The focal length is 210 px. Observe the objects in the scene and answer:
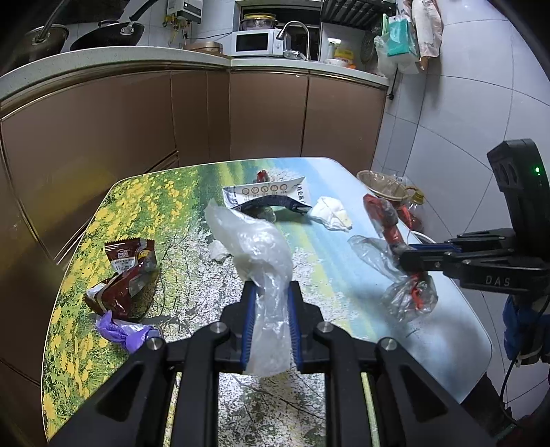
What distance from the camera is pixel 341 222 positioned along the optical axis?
12.35 inches

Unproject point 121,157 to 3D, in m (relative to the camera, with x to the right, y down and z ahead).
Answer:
(-0.381, -0.189, 0.412)

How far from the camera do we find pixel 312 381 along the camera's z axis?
0.149 m

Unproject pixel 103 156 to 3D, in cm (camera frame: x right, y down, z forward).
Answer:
(-38.9, -17.3, 35.0)

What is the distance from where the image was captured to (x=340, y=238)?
0.296m

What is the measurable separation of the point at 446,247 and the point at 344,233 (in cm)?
17.3

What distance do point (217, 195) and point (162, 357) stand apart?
33.6cm

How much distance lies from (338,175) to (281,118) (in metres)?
0.820

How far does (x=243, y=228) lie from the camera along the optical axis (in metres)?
0.121

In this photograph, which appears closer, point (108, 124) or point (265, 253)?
point (265, 253)

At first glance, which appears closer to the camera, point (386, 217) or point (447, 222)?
point (386, 217)

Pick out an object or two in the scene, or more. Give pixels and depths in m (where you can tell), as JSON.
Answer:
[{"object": "crumpled clear plastic bag", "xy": [254, 248]}, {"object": "brown snack wrapper", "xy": [127, 275], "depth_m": 0.176}, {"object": "purple scrap", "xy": [120, 332], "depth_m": 0.138}, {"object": "small white wad", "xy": [218, 249]}]

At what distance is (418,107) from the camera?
0.740m

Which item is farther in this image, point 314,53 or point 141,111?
point 314,53

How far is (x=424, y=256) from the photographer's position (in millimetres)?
144

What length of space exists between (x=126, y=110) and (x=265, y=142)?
914 mm

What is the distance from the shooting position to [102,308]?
161mm

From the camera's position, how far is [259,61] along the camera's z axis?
34.29 inches
